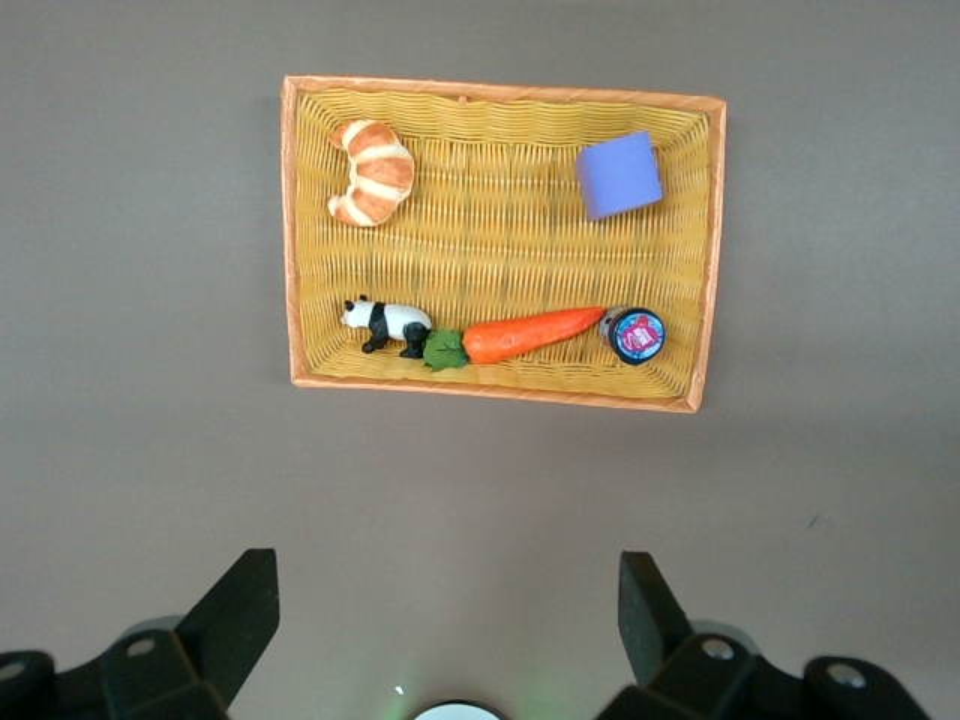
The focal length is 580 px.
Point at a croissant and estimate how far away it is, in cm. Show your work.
Position in the image: (381, 164)
Endpoints: (368, 226), (373, 121)
Size in the image = sqrt((373 - 368)**2 + (226 - 121)**2) = 105 px
Actual size ~ 9.6 cm
Distance = focal length * actual size / size in the image = 580 * 9.6 / 105 = 53.0 cm
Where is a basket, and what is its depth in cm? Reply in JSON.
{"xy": [491, 240], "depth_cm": 59.2}
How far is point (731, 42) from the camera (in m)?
0.56
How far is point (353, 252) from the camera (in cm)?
59.8
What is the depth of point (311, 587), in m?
0.66
